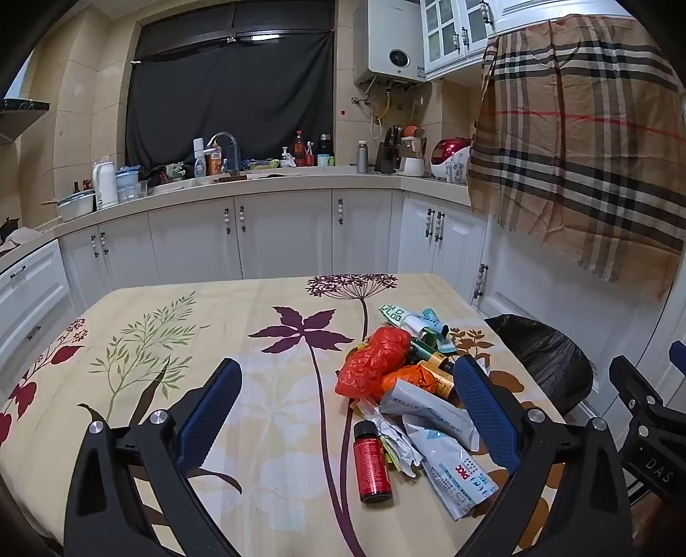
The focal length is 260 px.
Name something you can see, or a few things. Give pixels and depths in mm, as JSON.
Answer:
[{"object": "floral tablecloth", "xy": [172, 343], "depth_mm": 303}, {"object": "red plastic bag", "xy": [377, 360], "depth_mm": 231}, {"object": "small red bottle", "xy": [372, 461], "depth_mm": 165}]

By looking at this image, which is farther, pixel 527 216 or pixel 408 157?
pixel 408 157

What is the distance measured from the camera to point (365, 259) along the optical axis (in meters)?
1.323

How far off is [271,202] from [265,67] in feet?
3.708

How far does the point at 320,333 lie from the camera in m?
0.346

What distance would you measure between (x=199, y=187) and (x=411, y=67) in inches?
53.11

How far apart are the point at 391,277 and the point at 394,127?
1325mm

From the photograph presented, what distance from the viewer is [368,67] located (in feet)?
3.571

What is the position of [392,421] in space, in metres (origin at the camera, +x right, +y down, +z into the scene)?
(0.040, 0.116, 0.204)

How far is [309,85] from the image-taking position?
4.430ft

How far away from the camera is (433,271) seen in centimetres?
105.3

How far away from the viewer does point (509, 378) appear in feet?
0.831

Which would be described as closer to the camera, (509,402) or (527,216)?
(509,402)

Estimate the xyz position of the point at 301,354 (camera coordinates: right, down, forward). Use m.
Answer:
(-0.054, 0.080, 0.305)

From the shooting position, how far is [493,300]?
28.57 inches

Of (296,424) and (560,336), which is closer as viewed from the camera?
(296,424)

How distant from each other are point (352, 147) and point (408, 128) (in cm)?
39.1

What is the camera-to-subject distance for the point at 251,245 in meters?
1.134
